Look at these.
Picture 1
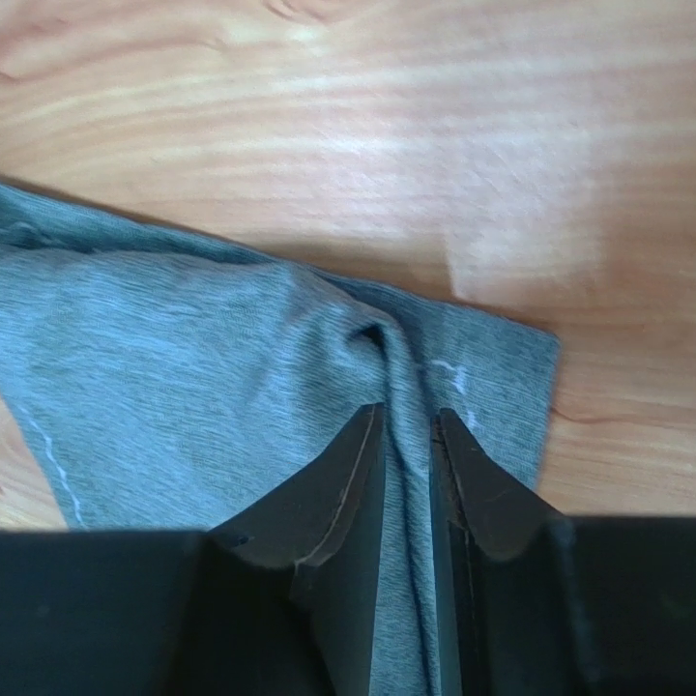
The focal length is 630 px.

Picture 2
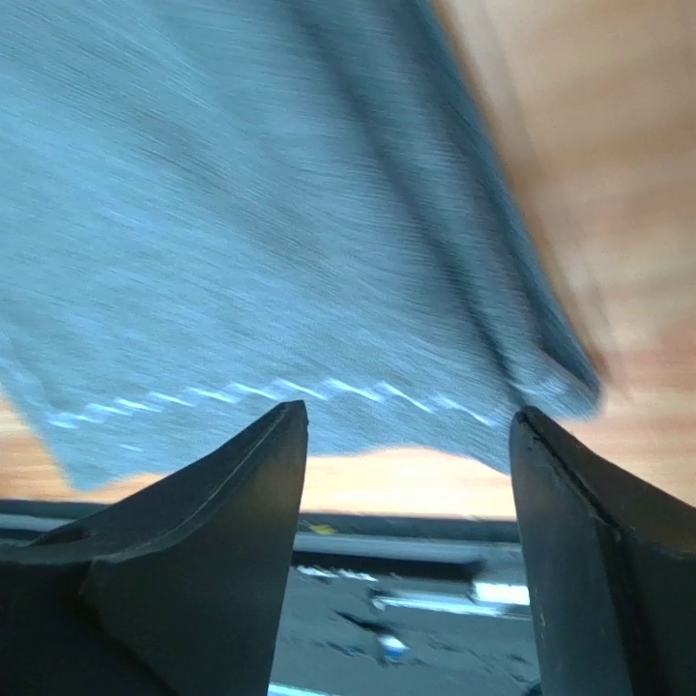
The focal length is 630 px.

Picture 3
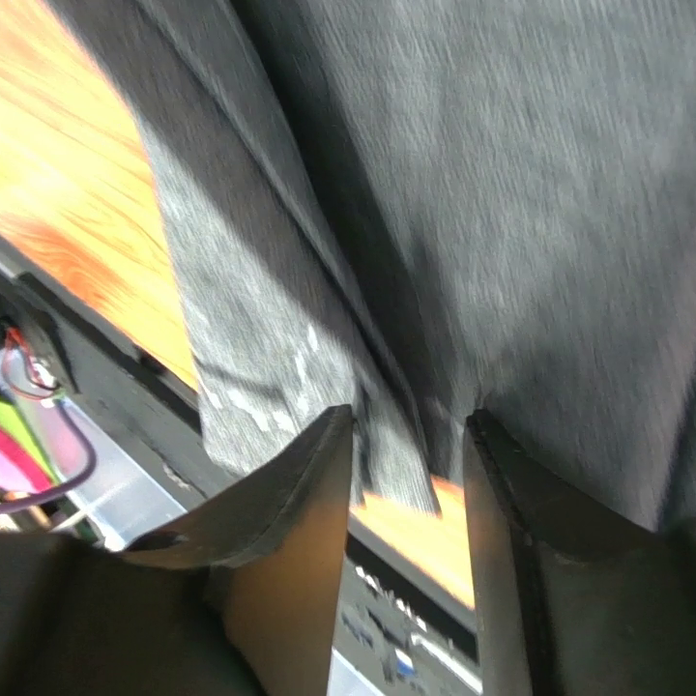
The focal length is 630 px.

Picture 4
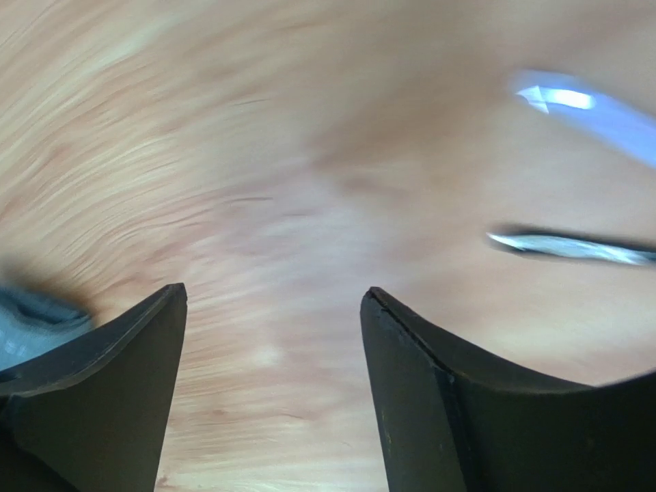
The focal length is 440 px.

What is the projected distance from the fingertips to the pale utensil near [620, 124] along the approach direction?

Roughly 5.1 centimetres

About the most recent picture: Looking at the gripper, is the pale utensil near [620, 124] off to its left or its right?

Right

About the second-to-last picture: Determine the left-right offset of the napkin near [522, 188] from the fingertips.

Right: 2.1 centimetres

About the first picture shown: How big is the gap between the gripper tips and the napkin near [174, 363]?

Roughly 10.8 centimetres

